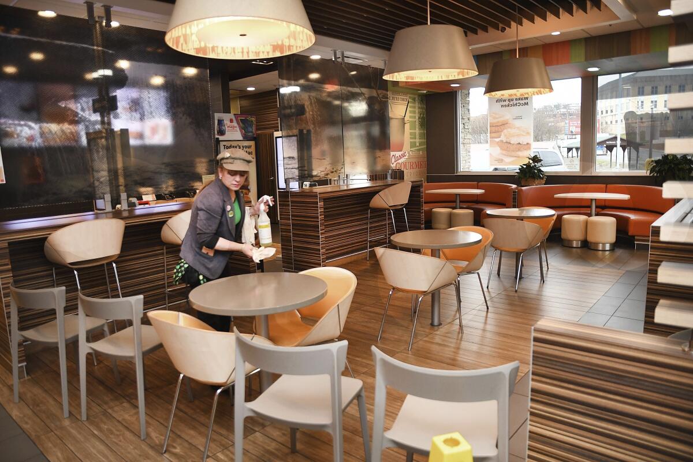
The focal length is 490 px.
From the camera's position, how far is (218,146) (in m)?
10.5

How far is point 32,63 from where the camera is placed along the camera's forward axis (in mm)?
5105

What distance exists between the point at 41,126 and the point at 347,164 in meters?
4.54

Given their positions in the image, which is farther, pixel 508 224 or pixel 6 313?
pixel 508 224

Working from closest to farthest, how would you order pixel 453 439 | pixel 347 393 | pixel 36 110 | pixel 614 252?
pixel 453 439 < pixel 347 393 < pixel 36 110 < pixel 614 252

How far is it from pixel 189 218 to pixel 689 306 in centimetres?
451

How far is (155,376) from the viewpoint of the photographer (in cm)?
379

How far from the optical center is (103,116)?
5570 mm

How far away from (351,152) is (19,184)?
4866 mm

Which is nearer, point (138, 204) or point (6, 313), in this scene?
point (6, 313)

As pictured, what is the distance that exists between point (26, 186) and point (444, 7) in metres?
5.19

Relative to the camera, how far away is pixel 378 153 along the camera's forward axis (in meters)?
9.01

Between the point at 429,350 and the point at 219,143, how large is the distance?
781 cm

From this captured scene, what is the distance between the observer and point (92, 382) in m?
3.71

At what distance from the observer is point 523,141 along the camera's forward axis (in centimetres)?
1088

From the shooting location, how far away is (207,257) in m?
3.46

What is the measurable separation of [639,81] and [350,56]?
5501 millimetres

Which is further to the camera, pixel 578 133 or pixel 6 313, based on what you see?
pixel 578 133

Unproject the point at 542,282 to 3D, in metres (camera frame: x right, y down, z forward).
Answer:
(2.41, 0.63, 6.04)

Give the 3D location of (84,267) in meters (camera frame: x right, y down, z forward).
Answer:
(-2.49, 0.35, 4.68)

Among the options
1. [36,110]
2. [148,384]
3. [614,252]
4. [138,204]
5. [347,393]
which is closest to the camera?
[347,393]

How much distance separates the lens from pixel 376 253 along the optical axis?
4273mm

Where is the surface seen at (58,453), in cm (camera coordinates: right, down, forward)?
(-163, 126, 279)
